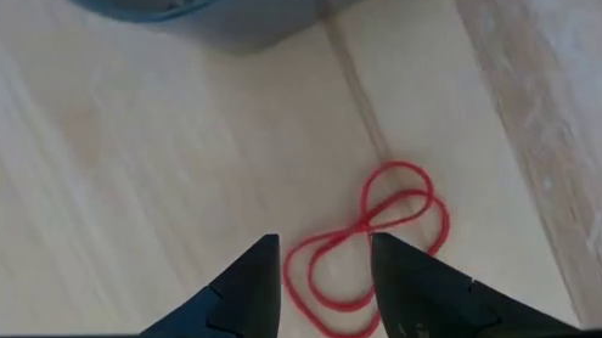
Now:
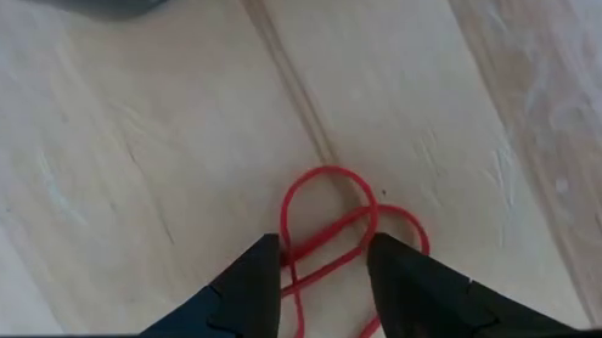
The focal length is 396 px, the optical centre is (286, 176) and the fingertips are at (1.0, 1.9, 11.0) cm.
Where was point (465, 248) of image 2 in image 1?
[478, 225]
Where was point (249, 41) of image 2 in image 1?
[334, 73]
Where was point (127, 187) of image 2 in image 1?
[237, 176]
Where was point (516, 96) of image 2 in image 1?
[518, 120]
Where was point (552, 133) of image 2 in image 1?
[543, 146]
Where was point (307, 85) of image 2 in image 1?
[373, 109]
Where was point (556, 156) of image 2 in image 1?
[544, 162]
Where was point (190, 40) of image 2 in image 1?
[291, 71]
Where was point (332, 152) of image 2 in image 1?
[389, 157]
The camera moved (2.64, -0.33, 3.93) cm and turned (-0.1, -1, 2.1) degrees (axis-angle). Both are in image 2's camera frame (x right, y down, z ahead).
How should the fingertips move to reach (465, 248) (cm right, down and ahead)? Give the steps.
Same point in image 1: (478, 225)
Lens distortion: small
Corrected for the turn = (478, 225) rotated by (0.1, 1, -2.1) degrees = (488, 217)
Shift in y = 217 - 248 = -31 px
Pixels from centre = 217 - 176 = 41 px
Depth = (focal length · move down - pixels from centre · move ahead) / shift = (396 · (-0.33) - 41 · 3.93) / (-31) = (-130.68 - 161.13) / (-31) = -291.81 / (-31) = 9.4 cm
Right of the camera = (x - centre x) · depth / focal length = (465 - 286) · 9.4 / 396 = 4.2 cm
Down from the camera = (y - centre y) · depth / focal length = (248 - 176) · 9.4 / 396 = 1.7 cm
Offset = (right, down, depth) - fingertips = (4.2, 1.7, 9.4) - (1.0, 1.9, 11.0) = (3.2, -0.2, -1.6) cm
Between the fingers? maybe
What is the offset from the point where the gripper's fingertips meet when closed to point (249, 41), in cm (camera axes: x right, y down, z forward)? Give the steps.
Same point in image 1: (334, 73)
Lens distortion: small
Corrected for the turn = (334, 73) rotated by (0.1, 1, -2.1) degrees = (337, 70)
Shift in x = 337 - 249 = 88 px
Pixels from centre = 337 - 286 = 51 px
Depth = (focal length · move right - pixels from centre · move ahead) / shift = (396 · 2.64 - 51 · 3.93) / 88 = (1045.44 - 200.43) / 88 = 845.01 / 88 = 9.6 cm
Right of the camera = (x - centre x) · depth / focal length = (249 - 286) · 9.6 / 396 = -0.9 cm
Down from the camera = (y - centre y) · depth / focal length = (41 - 176) · 9.6 / 396 = -3.3 cm
Offset = (right, down, depth) - fingertips = (-0.9, -3.3, 9.6) - (1.0, 1.9, 11.0) = (-1.9, -5.2, -1.4) cm
Between the fingers? no
